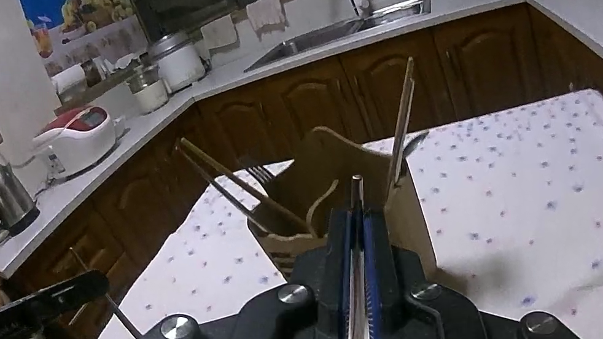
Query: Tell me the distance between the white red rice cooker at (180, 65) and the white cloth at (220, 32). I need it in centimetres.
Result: 32.8 centimetres
